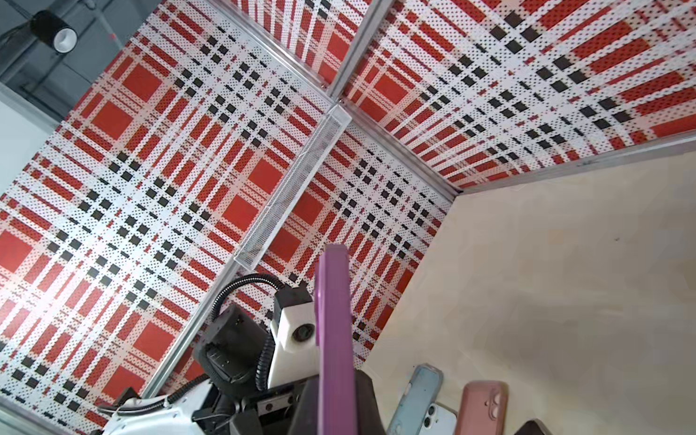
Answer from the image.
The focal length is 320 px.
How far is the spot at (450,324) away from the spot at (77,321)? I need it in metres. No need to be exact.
0.84 m
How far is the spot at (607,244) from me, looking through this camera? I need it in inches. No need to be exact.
18 in
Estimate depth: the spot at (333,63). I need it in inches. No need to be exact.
31 in
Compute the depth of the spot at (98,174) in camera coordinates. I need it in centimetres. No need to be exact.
73 cm
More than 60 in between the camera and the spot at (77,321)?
no
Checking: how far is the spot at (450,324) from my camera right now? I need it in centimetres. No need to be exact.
64 cm
